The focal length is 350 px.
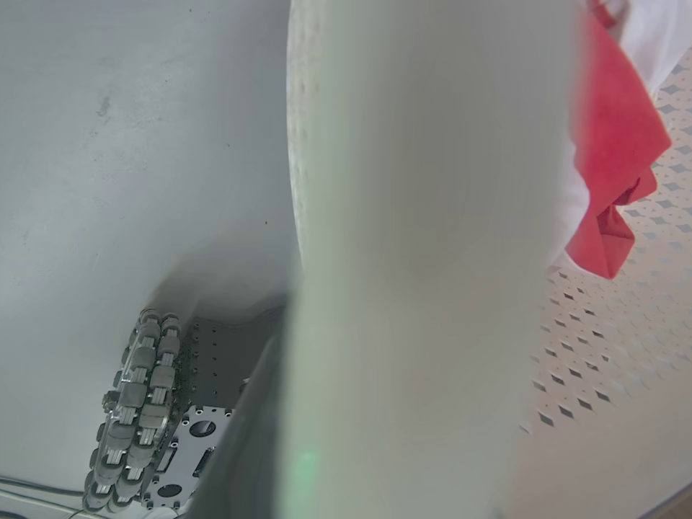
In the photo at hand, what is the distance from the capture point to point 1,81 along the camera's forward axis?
12.40 inches

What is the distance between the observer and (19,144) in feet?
1.119

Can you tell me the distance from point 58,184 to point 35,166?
25mm

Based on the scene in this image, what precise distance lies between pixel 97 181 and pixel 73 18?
0.505 feet

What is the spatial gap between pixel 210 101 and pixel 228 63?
0.043 metres

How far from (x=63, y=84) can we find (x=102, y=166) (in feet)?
0.270

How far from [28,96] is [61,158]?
6.3 centimetres

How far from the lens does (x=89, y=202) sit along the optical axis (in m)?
0.384

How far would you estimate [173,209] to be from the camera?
0.411 m

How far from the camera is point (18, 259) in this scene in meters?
0.388

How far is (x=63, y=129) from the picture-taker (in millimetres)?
346

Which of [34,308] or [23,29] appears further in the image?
[34,308]

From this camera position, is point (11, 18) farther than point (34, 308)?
No

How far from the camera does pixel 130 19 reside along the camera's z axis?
320mm

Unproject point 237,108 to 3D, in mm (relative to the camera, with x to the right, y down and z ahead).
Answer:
(-117, -163, 378)

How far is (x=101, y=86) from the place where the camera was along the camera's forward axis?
1.109 ft

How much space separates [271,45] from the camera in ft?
1.167

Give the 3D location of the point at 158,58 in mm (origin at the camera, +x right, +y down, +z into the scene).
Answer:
(-185, -198, 340)

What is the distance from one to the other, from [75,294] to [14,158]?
0.534 feet

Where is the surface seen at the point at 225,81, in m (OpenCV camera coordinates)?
(-0.126, -0.186, 0.363)
